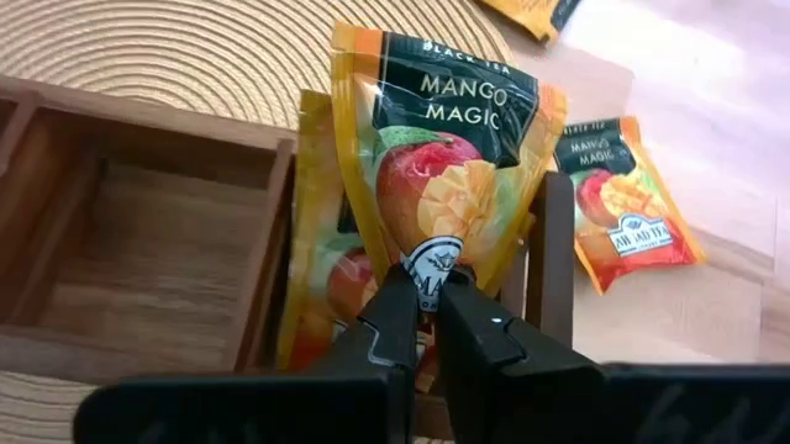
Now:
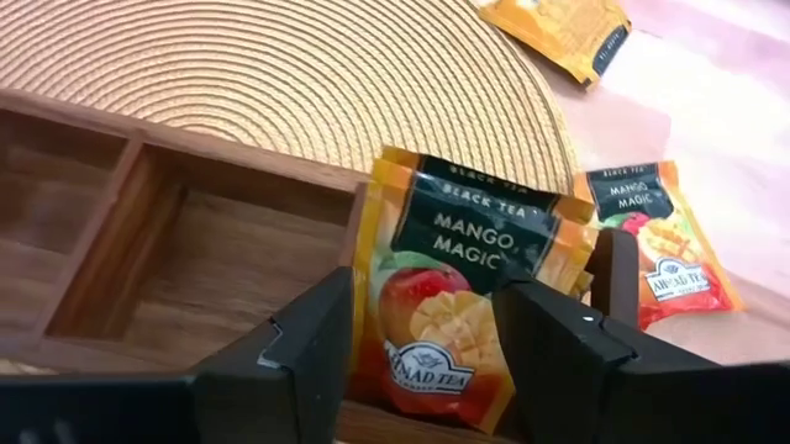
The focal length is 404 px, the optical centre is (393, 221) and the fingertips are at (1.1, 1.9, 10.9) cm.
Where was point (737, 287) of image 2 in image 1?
[699, 241]
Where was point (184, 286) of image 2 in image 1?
[108, 265]
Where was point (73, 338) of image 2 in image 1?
out of view
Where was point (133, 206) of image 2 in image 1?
[33, 175]
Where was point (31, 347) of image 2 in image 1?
out of view
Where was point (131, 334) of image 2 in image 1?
[50, 318]
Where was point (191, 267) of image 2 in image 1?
[116, 244]
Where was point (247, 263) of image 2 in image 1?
[176, 237]
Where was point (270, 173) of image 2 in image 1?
[185, 133]
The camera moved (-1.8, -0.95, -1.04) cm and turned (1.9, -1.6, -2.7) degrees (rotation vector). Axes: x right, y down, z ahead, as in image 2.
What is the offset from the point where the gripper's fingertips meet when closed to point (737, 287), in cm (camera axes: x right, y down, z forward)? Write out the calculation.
In image 1: (699, 241)
Lens distortion: small
With the camera's turn undone = (699, 241) rotated by (-1.9, 1.6, 2.7) degrees = (716, 270)
Shift in x = 716 - 737 = -21 px
Pixels from centre = 716 - 393 = 323 px
Depth = (focal length * move right - pixels from centre * move ahead) / shift = (404 * (-1.8) - 323 * (-1.04)) / (-21) = (-727.2 - (-335.92)) / (-21) = -391.28 / (-21) = 18.6 cm
Right of the camera ≈ 16.1 cm
Down from the camera ≈ 3.1 cm
From the fingertips = (right, down, depth) - fingertips = (16.1, 3.1, 18.6) - (1.1, 1.9, 10.9) = (15.0, 1.2, 7.7) cm
Between the fingers? no
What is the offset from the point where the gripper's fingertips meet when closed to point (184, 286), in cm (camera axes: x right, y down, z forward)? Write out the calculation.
In image 1: (108, 265)
Lens distortion: small
With the camera's turn undone = (108, 265) rotated by (-1.9, 1.6, 2.7) degrees = (122, 265)
Shift in x = 122 - 184 = -62 px
Pixels from centre = 122 - 393 = -271 px
Depth = (focal length * move right - pixels from centre * move ahead) / shift = (404 * (-1.8) - (-271) * (-1.04)) / (-62) = (-727.2 - 281.84) / (-62) = -1009.04 / (-62) = 16.3 cm
Right of the camera = (x - centre x) * depth / focal length = (184 - 393) * 16.3 / 404 = -8.4 cm
Down from the camera = (y - centre y) * depth / focal length = (286 - 221) * 16.3 / 404 = 2.6 cm
From the fingertips = (right, down, depth) - fingertips = (-8.4, 2.6, 16.3) - (1.1, 1.9, 10.9) = (-9.5, 0.7, 5.4) cm
Between the fingers? no
